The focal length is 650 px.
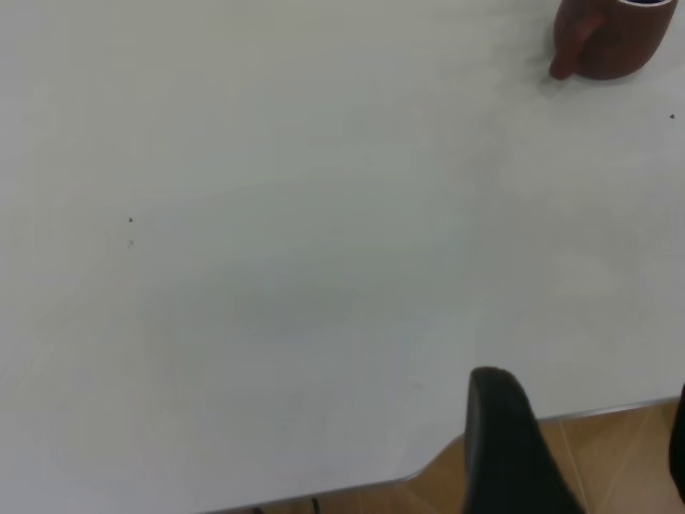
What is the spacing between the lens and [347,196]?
0.55 meters

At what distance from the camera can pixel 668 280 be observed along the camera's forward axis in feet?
1.70

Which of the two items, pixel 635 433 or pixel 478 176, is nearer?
pixel 478 176

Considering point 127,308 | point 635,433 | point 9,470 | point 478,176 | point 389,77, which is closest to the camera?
point 9,470

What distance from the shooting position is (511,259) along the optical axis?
523 millimetres

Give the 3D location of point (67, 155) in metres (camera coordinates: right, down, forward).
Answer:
(-0.237, -0.092, 0.557)

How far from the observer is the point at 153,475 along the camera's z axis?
0.45 metres

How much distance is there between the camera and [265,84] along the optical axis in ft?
1.95

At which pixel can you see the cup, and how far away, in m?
(614, 43), 0.552 m

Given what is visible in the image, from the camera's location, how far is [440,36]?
62.1 cm

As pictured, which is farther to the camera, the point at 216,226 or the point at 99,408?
the point at 216,226

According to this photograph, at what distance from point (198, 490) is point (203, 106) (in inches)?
12.76

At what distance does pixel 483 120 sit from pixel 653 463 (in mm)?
997

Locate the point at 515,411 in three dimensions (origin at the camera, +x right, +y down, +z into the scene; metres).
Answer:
(0.026, 0.024, 0.105)

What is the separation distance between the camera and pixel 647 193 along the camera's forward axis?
552 millimetres

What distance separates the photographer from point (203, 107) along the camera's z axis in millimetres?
582

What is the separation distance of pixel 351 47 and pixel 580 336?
33.1cm

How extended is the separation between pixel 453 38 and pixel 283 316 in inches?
12.50
